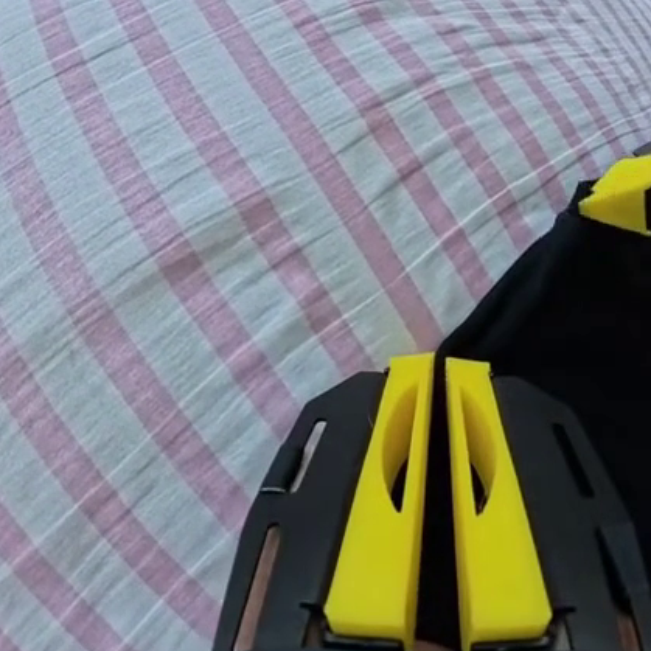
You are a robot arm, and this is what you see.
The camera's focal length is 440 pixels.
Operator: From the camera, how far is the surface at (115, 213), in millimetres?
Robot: 141 millimetres
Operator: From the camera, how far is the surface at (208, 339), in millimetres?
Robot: 143 millimetres
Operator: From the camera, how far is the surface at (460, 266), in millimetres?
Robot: 172 millimetres
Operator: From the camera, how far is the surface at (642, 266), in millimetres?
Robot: 187 millimetres
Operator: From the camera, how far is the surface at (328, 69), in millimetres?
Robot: 172 millimetres
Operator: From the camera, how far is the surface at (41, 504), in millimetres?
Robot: 117 millimetres
